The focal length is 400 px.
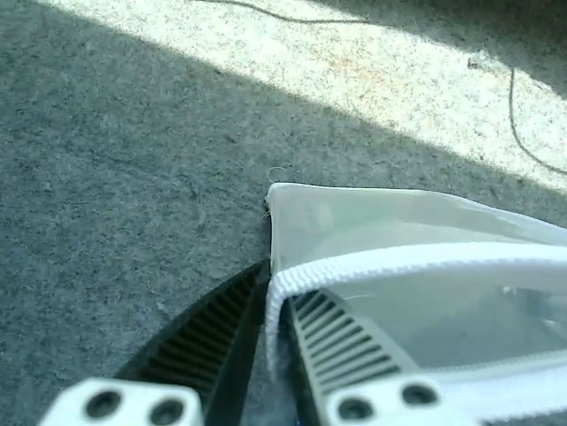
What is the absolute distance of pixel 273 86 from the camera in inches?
12.32

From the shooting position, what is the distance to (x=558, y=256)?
11.8 cm

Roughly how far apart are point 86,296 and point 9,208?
85 millimetres

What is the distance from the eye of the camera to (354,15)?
1.067 ft

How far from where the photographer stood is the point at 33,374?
275 millimetres

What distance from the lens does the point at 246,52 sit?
1.034ft

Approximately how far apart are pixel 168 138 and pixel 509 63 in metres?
0.282

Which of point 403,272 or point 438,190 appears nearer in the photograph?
point 403,272

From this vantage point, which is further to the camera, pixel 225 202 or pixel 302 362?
pixel 225 202

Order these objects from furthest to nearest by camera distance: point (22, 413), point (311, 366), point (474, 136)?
1. point (474, 136)
2. point (22, 413)
3. point (311, 366)

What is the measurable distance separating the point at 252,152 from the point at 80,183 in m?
0.127

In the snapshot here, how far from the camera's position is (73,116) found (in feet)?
0.982

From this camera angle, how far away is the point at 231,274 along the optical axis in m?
0.293

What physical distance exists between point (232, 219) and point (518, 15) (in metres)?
0.294

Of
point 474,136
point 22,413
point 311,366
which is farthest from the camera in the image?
point 474,136

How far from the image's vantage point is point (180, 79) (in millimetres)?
309

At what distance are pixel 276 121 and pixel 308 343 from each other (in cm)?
23.7

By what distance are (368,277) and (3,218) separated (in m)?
0.284

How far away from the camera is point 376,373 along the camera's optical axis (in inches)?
3.34

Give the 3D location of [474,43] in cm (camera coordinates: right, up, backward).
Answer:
(15.7, 13.8, -33.0)

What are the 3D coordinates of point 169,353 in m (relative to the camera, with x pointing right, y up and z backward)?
(-0.026, -0.032, -0.091)

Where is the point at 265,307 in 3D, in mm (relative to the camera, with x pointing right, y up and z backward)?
(-6, -31, -129)
